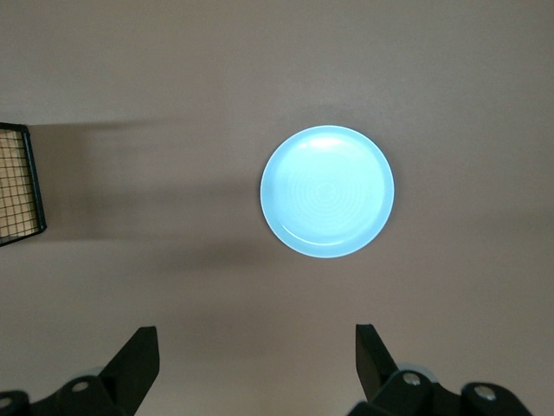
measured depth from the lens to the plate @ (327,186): 47.7 centimeters
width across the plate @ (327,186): 18.5 centimeters
